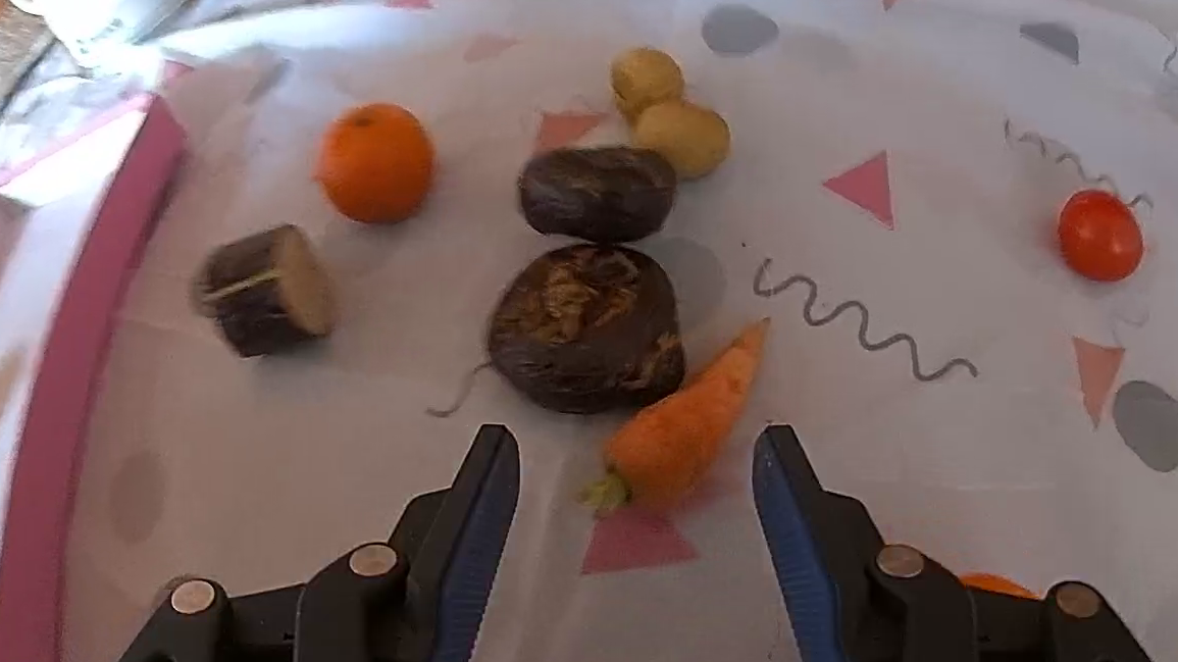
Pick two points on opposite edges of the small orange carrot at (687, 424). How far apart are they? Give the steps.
Physical size ≈ 1.9 cm
Edges: (666, 397), (717, 461)
Size in pixels = sqrt((717 - 666)^2 + (461 - 397)^2) = 82 px
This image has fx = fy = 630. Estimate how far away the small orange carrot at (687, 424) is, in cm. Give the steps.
Depth = focal length * physical size / size in pixels = 630 * 1.9 / 82 = 14.6 cm
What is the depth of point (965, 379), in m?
0.151
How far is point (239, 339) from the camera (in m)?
0.152
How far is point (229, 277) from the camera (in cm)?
14.8
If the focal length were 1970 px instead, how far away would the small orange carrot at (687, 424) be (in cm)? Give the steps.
Depth = focal length * physical size / size in pixels = 1970 * 1.9 / 82 = 45.6 cm
